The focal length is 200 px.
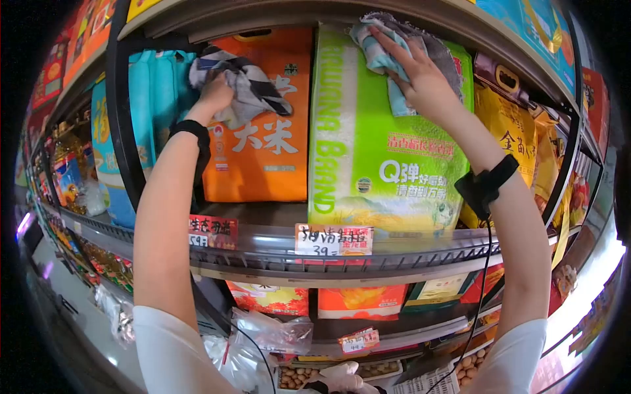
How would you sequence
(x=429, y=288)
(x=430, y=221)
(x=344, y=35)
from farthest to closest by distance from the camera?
(x=429, y=288)
(x=430, y=221)
(x=344, y=35)

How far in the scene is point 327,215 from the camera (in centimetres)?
31.5

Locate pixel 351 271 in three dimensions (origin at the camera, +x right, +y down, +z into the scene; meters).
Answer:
(0.047, 0.121, 0.303)

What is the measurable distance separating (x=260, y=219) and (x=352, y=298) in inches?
14.19

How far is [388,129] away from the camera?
0.892ft

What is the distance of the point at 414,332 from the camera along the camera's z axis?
23.83 inches

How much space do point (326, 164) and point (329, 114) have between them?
7.4cm

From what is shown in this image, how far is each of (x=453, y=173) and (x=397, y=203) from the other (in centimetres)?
11.4

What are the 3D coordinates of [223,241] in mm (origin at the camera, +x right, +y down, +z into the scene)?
(-165, 78, 305)

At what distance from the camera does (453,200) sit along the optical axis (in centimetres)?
29.8

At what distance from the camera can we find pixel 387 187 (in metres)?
0.30

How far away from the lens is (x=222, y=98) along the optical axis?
275mm

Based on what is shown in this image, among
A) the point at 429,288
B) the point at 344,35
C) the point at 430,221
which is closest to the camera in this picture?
the point at 344,35

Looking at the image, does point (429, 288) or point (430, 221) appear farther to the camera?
point (429, 288)

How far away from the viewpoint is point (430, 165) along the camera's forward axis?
0.28 meters

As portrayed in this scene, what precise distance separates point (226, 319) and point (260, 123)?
58.2 centimetres

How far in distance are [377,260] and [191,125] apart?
0.34 m

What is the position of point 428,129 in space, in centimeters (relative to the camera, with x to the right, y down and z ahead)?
(16.3, -10.1, 26.9)

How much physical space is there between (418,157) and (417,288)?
445 mm

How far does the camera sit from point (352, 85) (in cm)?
25.6

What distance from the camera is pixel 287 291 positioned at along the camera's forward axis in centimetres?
52.6

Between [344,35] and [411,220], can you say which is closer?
[344,35]
